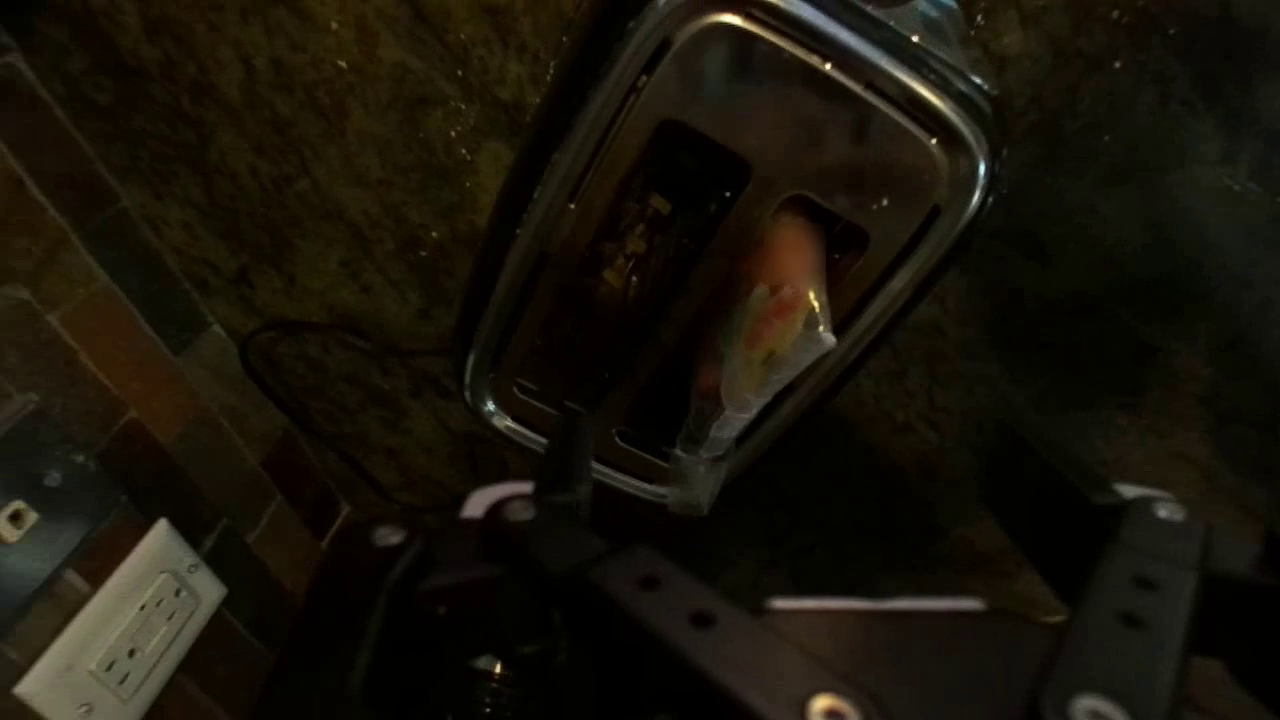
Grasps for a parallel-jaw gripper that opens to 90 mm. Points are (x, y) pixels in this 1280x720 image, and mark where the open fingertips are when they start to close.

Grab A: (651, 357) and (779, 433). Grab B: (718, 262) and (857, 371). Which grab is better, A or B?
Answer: A

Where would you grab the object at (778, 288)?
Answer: [[667, 367], [763, 426]]

